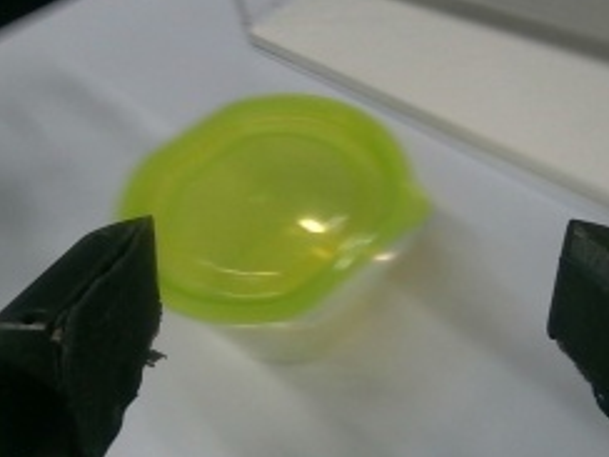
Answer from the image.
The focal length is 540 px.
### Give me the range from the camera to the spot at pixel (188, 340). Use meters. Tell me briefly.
In camera coordinates, the spot at pixel (188, 340) has a depth of 0.230 m.

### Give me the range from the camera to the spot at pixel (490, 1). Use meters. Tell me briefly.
In camera coordinates, the spot at pixel (490, 1) has a depth of 0.326 m.

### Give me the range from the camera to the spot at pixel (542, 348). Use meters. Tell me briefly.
In camera coordinates, the spot at pixel (542, 348) has a depth of 0.200 m.

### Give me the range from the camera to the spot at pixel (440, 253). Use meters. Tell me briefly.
In camera coordinates, the spot at pixel (440, 253) has a depth of 0.234 m.

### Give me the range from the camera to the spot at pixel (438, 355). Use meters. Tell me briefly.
In camera coordinates, the spot at pixel (438, 355) has a depth of 0.205 m.

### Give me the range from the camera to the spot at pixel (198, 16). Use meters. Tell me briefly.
In camera coordinates, the spot at pixel (198, 16) has a depth of 0.412 m.

